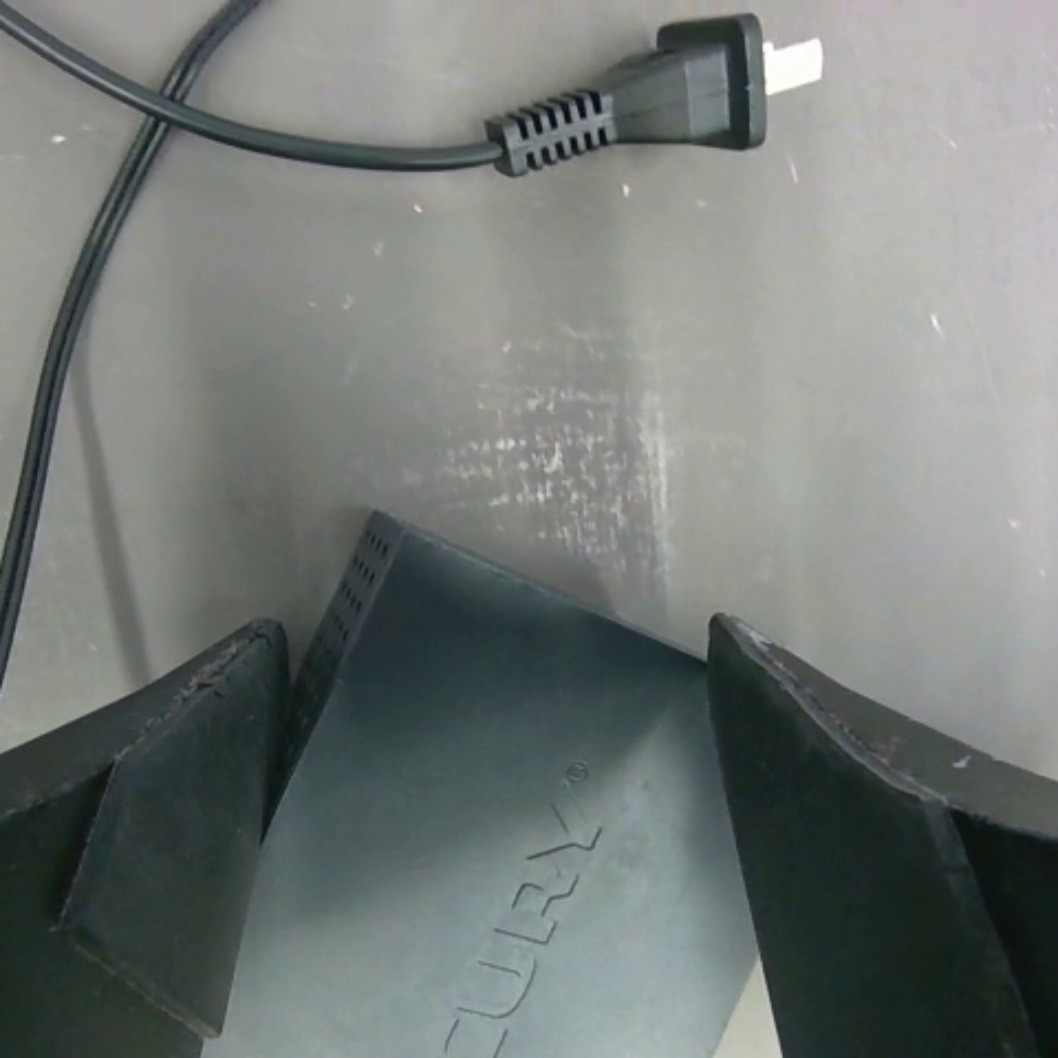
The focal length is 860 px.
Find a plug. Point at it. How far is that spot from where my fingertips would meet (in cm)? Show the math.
Where the fingertips would meet: pixel (497, 641), depth ~ 14.9 cm
Plug: pixel (697, 89), depth ~ 13.5 cm
Forward = object depth - fingertip depth = 13.5 - 14.9 = -1.4 cm
Right of the fingertips ~ 3.2 cm
Down from the fingertips ~ -8.9 cm
Straight-line distance = sqrt(forward**2 + right**2 + down**2) = sqrt((-1.4)**2 + 3.2**2 + (-8.9)**2) = 9.6 cm
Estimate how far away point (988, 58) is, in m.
0.18
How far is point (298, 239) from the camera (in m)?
0.14
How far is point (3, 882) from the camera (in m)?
0.07
